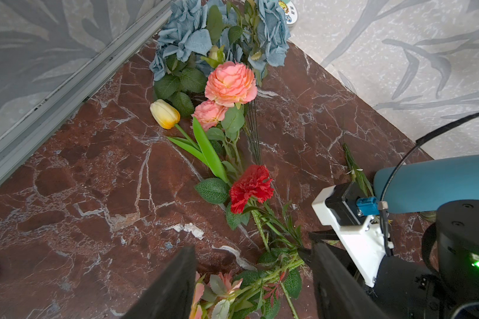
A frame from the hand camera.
In this image, the yellow tulip @ <165, 113> sits on the gripper's left.
The fingertips would draw even with the yellow tulip @ <165, 113> after a forward move of 22.4 cm.
